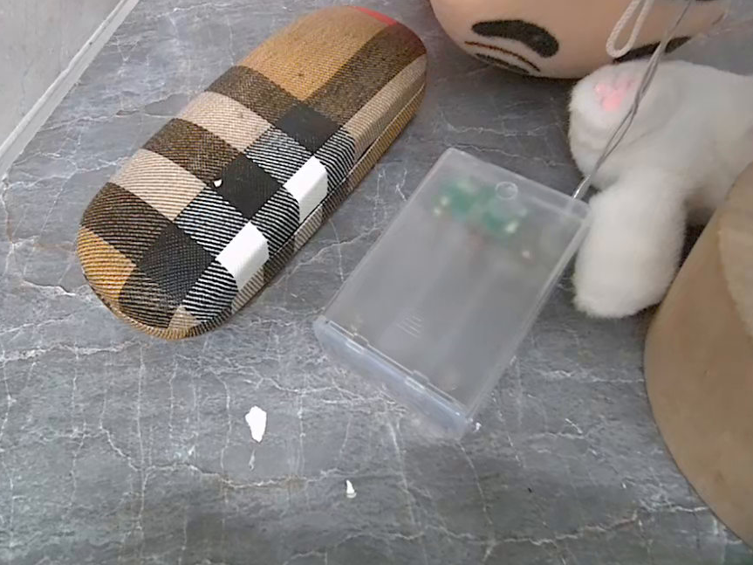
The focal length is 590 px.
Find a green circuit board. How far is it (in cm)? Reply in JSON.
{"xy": [475, 212], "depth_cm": 20.9}
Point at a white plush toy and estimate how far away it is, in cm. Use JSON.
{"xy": [676, 167], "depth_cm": 17.7}
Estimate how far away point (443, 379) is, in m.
0.177
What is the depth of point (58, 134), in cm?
27.5
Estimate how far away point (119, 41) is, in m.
0.317
